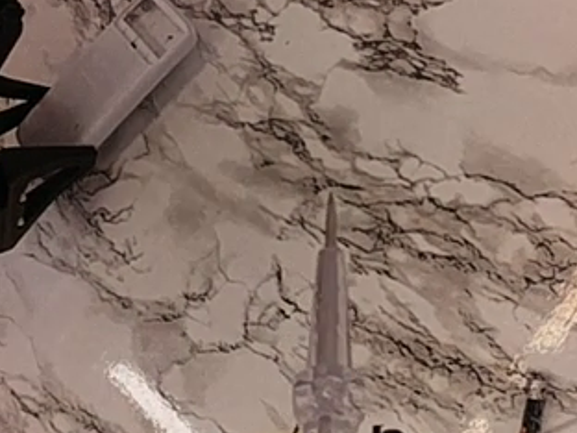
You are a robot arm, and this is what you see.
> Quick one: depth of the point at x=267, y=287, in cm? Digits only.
33.9
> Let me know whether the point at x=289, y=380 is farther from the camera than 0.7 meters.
no
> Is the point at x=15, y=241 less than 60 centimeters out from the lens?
yes
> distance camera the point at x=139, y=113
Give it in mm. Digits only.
402
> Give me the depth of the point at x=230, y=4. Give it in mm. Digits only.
397
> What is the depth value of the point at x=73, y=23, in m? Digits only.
0.453
